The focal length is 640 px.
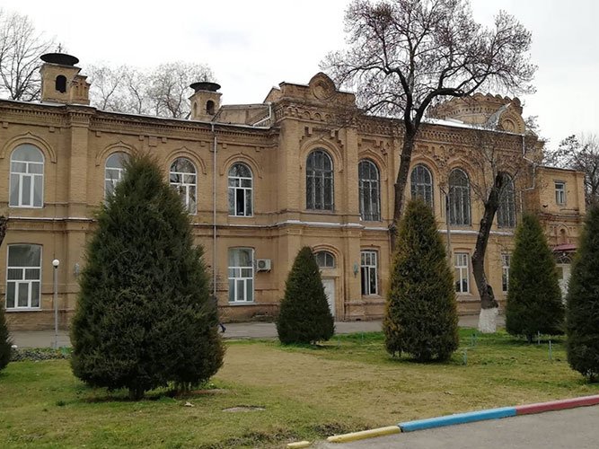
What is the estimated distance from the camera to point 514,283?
21113 mm

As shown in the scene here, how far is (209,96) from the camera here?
33808mm

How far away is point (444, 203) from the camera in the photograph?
3390 centimetres

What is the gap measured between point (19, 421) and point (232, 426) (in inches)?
111

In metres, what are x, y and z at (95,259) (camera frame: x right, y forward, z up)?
(-3.15, 9.79, -0.55)

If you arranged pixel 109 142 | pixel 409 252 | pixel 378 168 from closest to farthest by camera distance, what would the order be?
pixel 409 252, pixel 109 142, pixel 378 168

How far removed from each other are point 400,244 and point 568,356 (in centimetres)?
493

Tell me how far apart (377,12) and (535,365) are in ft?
40.0

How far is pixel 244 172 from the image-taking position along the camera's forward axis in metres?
30.0

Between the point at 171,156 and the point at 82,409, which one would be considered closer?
the point at 82,409

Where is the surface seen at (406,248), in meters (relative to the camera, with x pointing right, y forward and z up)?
(2.62, 15.79, -0.58)

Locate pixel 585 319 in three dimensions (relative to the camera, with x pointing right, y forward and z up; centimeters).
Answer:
(536, 1213, -177)

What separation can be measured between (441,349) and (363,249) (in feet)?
53.2

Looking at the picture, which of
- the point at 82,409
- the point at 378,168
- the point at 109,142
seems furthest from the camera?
the point at 378,168

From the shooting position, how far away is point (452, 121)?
38.0m

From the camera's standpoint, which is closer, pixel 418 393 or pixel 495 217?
pixel 418 393

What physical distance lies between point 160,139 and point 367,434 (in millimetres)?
22657

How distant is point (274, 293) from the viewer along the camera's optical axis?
96.1ft

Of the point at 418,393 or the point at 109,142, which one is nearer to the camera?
the point at 418,393

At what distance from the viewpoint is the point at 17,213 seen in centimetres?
2543

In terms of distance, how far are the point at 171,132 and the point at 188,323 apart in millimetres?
19967

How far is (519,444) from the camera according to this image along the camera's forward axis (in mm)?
7562

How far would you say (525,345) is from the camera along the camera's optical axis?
65.4 feet
